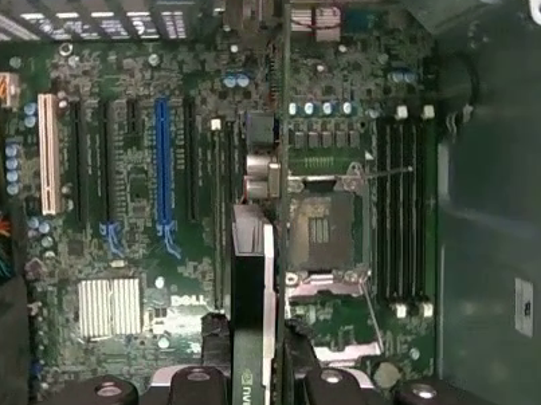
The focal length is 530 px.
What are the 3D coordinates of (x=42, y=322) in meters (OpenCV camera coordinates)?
(-0.170, 0.090, 0.387)

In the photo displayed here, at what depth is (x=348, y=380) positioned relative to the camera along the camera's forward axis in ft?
0.361

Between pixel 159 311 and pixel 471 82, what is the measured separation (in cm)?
27.2

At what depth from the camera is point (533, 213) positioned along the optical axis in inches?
11.22

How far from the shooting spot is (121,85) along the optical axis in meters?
0.376

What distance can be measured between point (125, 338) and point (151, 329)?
0.80 inches

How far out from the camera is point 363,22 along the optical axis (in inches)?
15.14

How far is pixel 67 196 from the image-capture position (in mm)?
377

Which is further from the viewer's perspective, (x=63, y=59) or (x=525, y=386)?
(x=63, y=59)

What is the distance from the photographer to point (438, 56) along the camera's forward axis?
1.316ft

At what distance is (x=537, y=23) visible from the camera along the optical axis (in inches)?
10.19

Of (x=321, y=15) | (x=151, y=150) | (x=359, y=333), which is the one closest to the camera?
(x=321, y=15)

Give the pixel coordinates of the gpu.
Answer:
(262, 246)

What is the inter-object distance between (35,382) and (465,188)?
341mm

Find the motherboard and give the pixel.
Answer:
[136,246]

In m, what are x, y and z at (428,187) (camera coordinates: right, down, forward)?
(0.120, -0.012, 0.412)

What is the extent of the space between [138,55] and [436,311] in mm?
298

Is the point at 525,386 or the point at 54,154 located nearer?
the point at 525,386

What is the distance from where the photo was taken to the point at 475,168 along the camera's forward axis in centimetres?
35.7
